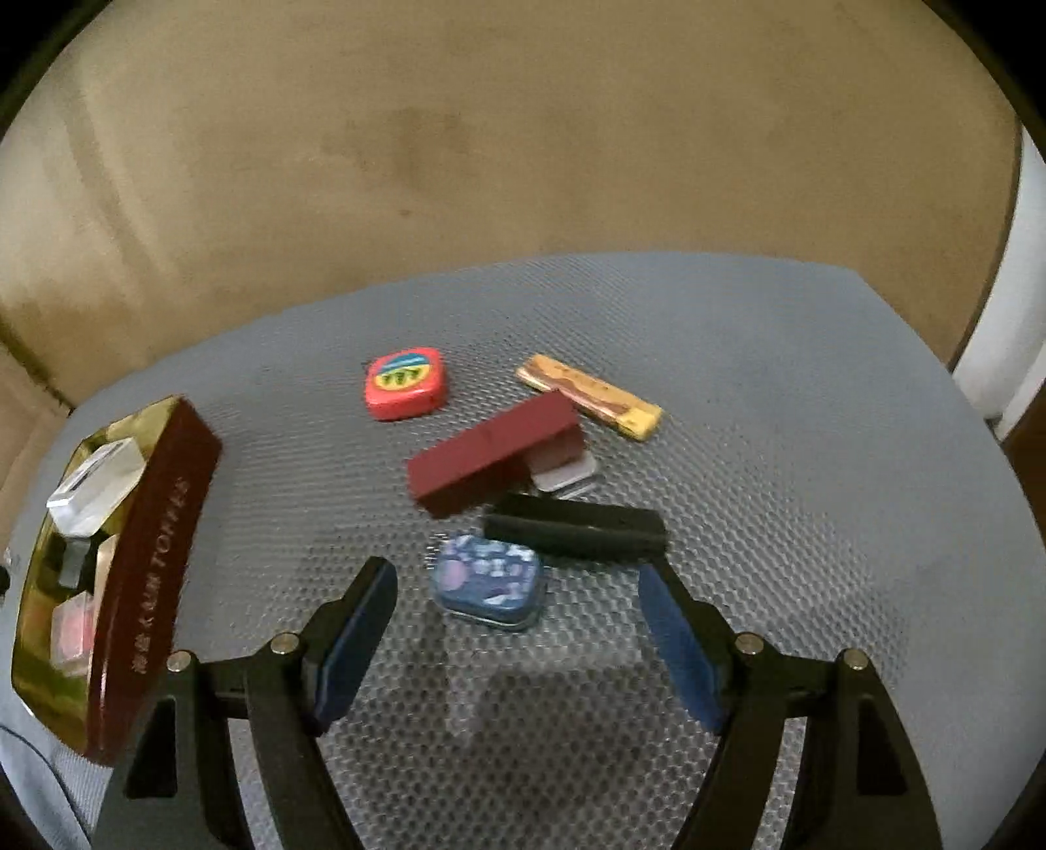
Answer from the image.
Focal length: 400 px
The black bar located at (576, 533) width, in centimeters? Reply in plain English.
The black bar located at (576, 533) measures 2.3 cm across.
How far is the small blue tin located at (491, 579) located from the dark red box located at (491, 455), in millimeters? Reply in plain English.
The distance of the small blue tin located at (491, 579) from the dark red box located at (491, 455) is about 55 mm.
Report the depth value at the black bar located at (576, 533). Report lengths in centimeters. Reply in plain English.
The depth of the black bar located at (576, 533) is 14.9 cm.
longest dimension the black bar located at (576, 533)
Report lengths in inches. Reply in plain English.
The longest side of the black bar located at (576, 533) is approximately 2.9 in.
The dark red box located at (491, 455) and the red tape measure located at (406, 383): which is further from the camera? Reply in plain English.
Between the red tape measure located at (406, 383) and the dark red box located at (491, 455), the one that lies farther from the camera is the red tape measure.
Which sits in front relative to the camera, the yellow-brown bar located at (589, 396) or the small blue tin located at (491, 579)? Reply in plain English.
Between the yellow-brown bar located at (589, 396) and the small blue tin located at (491, 579), the one more in the foreground is the small blue tin.
